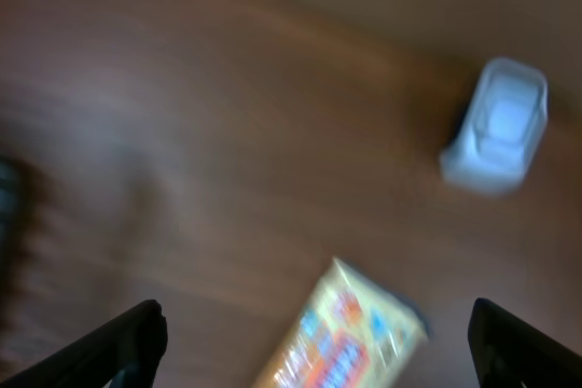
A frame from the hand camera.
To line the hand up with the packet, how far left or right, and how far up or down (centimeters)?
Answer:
4.7 centimeters to the right / 24.8 centimeters down.
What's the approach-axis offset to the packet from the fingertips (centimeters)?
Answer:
22.1 centimeters.
